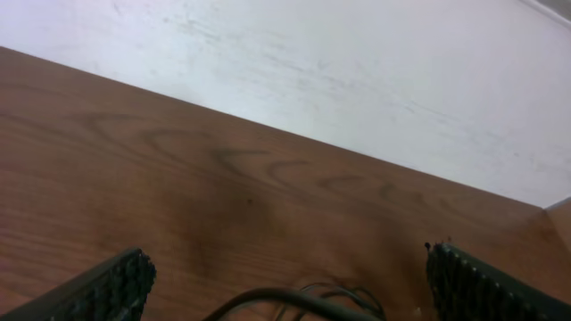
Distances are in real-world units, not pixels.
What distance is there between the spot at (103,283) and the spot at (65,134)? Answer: About 42.7 cm
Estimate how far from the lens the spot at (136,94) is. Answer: About 48.9 cm
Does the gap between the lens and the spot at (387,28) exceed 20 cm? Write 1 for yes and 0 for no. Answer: 1
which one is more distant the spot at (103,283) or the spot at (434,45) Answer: The spot at (434,45)
